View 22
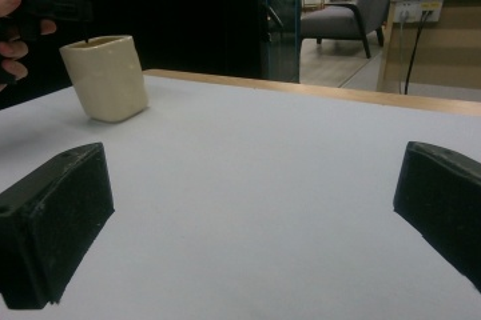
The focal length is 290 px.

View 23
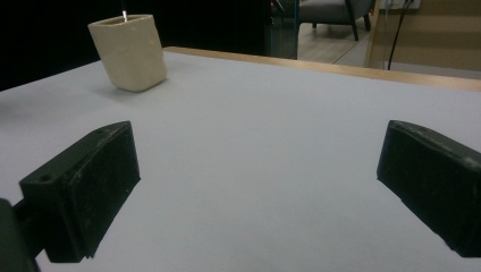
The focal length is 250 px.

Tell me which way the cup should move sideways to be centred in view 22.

right

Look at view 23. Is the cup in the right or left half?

left

